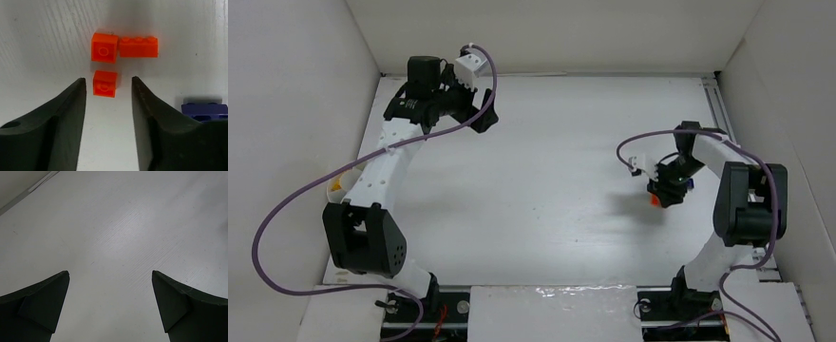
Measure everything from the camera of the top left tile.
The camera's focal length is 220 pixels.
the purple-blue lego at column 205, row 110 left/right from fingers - 6.7 centimetres right
